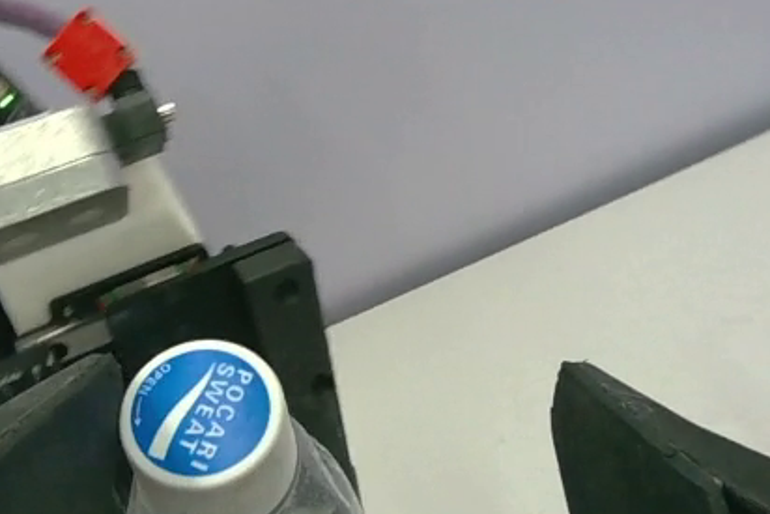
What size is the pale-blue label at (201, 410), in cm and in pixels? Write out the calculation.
Physical size ≈ 2.3 cm
Opposite edges: (152, 460), (247, 365)
Size in the image = √((247 − 152)² + (460 − 365)²) = 134 px
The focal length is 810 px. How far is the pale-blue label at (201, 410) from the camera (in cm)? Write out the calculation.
Depth = focal length × physical size / size in the image = 810 × 2.3 / 134 = 13.9 cm
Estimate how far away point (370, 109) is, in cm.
69.2
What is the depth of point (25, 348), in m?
0.228
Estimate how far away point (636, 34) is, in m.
0.737
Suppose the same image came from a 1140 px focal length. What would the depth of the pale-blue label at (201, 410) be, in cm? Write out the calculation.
Depth = focal length × physical size / size in the image = 1140 × 2.3 / 134 = 19.6 cm
